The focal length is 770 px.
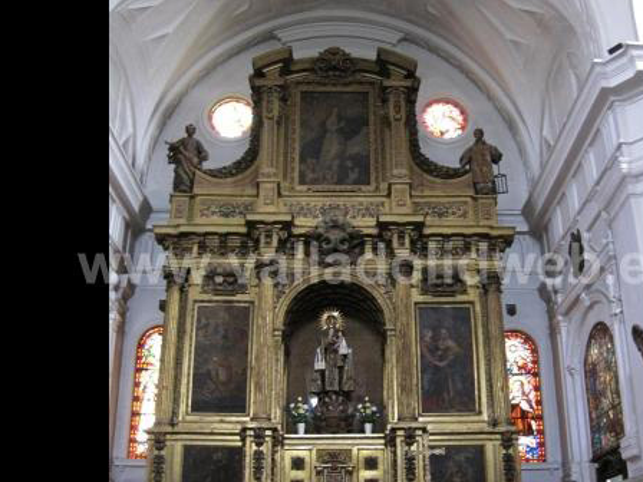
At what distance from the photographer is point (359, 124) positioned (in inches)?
674

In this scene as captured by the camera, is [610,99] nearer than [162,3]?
Yes

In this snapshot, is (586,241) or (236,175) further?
(236,175)

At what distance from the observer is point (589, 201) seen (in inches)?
525

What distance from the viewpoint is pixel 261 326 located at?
14839 mm

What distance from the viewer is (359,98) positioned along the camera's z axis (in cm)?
1740

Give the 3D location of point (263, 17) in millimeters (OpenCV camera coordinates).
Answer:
(-1425, -5526, 19560)

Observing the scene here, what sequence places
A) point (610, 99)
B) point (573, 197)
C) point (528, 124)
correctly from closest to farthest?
point (610, 99) < point (573, 197) < point (528, 124)

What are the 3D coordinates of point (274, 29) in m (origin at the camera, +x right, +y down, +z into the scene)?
(-1.16, -5.32, 19.83)

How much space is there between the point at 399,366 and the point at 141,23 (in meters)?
9.12

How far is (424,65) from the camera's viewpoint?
19880 millimetres

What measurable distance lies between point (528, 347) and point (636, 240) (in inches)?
241

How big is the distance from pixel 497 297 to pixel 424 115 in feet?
20.1

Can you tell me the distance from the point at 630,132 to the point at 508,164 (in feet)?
22.2

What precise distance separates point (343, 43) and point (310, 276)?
294 inches

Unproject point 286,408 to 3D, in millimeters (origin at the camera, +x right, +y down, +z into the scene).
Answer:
(-692, 3288, 15142)

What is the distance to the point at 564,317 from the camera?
1558 centimetres

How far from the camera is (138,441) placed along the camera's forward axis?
16.2 m

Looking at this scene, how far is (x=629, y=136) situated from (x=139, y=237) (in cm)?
1093

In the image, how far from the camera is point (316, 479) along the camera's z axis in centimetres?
1379

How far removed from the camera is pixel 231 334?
15.0 m

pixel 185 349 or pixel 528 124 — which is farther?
pixel 528 124

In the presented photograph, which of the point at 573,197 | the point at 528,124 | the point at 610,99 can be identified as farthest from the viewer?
the point at 528,124
